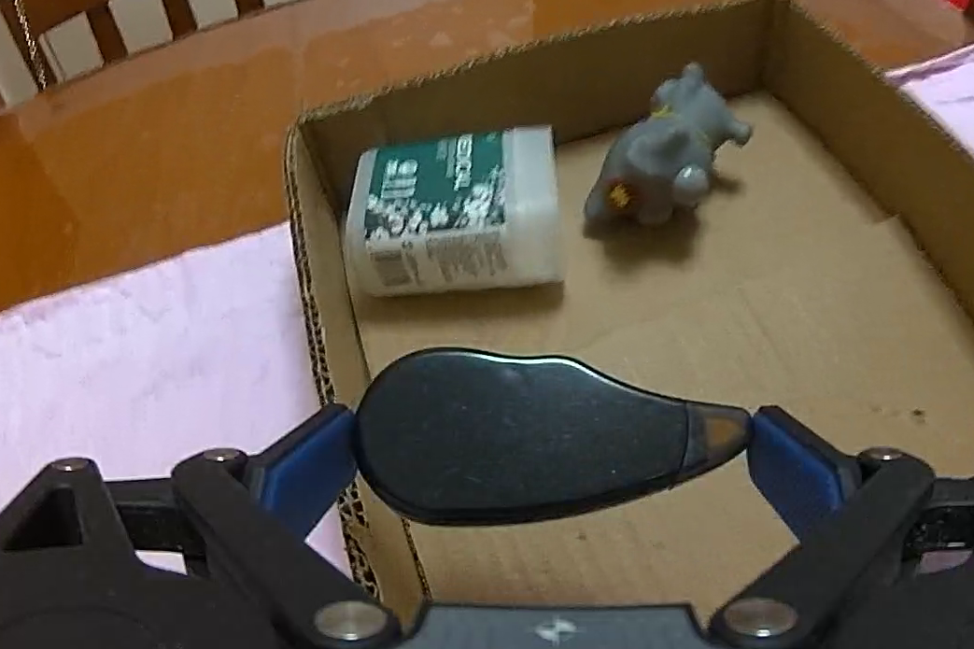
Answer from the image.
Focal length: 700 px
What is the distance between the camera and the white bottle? Around 25.5 centimetres.
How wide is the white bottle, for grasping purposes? 8.1 centimetres wide.
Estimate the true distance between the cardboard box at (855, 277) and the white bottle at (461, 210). The distance is about 16.5 centimetres.
